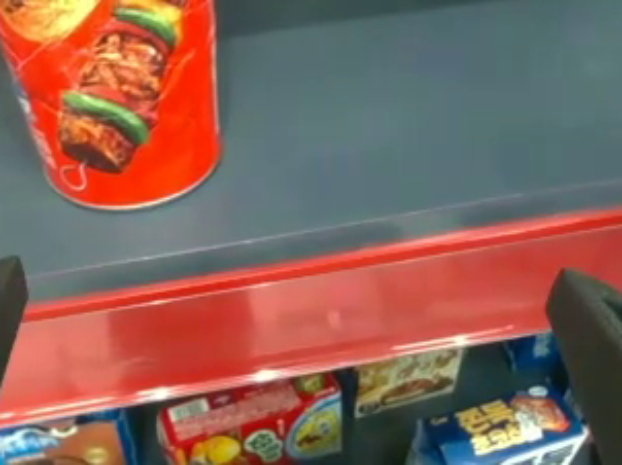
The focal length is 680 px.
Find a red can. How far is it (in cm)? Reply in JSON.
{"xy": [101, 9], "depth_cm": 18.5}
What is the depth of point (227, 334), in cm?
21.5
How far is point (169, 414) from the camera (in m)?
0.519
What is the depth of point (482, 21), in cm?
30.1
